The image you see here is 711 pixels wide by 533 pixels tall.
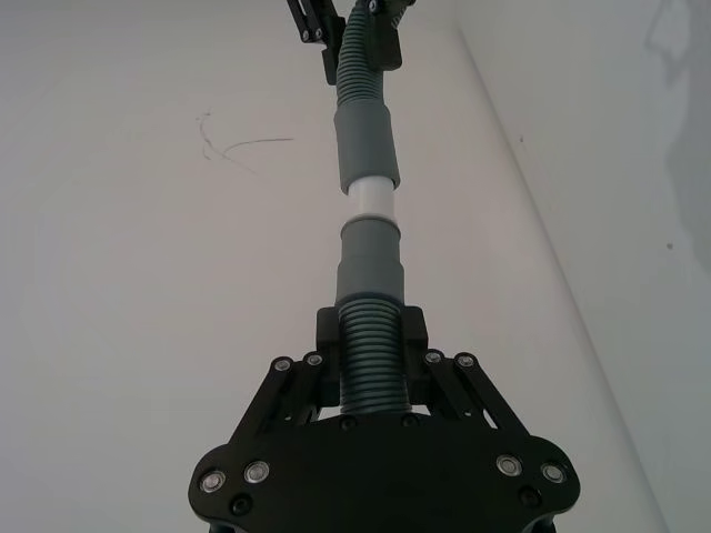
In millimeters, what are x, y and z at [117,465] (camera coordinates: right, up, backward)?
(-229, -190, -417)

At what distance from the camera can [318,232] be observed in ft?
1.751

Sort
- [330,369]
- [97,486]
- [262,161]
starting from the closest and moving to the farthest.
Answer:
[330,369] < [97,486] < [262,161]

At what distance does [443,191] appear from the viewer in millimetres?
572

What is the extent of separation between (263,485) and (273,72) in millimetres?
631

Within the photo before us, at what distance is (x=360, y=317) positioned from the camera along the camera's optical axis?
163 mm

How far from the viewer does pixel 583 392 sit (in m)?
0.454

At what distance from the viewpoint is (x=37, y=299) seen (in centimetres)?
47.5

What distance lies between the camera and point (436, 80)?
65.1 cm

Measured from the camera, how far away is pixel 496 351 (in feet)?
1.553

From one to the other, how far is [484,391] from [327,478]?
0.202ft

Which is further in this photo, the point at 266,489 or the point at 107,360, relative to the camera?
the point at 107,360

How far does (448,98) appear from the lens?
0.636 metres

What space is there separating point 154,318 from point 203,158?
0.215 m

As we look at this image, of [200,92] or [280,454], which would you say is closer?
[280,454]

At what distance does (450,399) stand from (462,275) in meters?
0.395

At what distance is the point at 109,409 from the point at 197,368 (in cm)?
9.2

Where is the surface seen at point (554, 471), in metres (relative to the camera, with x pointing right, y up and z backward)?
(0.046, -0.047, -0.100)

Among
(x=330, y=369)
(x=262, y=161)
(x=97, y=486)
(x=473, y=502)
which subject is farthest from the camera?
(x=262, y=161)

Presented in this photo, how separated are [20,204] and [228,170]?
0.814 feet

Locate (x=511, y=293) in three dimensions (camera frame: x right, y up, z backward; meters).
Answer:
(0.182, -0.029, -0.505)

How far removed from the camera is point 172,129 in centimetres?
57.5
